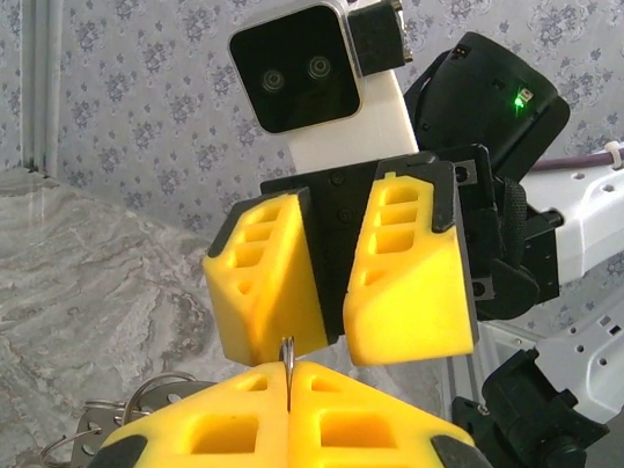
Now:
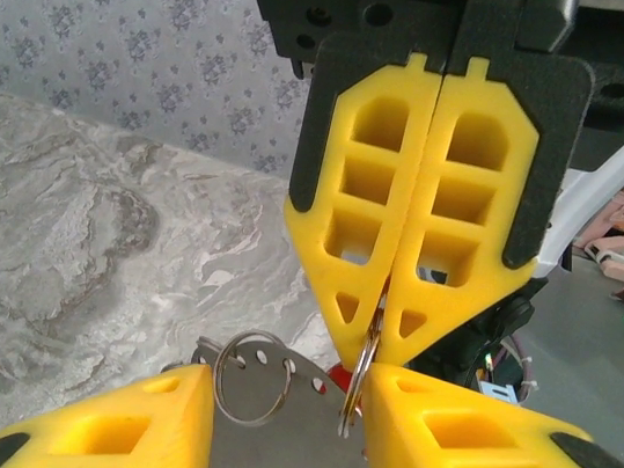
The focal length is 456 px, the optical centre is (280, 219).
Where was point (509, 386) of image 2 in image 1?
out of view
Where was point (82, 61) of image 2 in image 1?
[157, 169]
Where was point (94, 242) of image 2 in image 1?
[153, 344]
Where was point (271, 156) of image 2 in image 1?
hidden
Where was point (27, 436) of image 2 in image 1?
on the gripper
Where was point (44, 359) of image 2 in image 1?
hidden
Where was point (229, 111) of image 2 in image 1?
hidden
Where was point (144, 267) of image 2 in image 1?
[196, 372]
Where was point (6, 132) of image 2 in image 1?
[85, 232]
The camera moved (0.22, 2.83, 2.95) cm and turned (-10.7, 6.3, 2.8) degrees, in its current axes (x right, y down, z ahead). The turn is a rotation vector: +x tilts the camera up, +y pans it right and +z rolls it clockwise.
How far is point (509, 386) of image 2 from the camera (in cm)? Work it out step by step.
Match in image 1: out of view, so can't triangulate
Estimated depth ≈ 48.0 cm
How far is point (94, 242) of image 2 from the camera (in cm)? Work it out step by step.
Match in image 1: (153, 344)
Lens distortion: small
Corrected for the turn = (153, 344) rotated by (10.7, -6.3, -2.8) degrees = (107, 266)
Disparity in y = 266 - 242 = 24 px
Pixels from centre = 266 - 219 = 47 px
Depth = (focal length · move down - pixels from centre · move ahead) / disparity = (456 · 2.83 - 47 · 2.95) / 24 = (1290.48 - 138.65) / 24 = 1151.83 / 24 = 48.0 cm
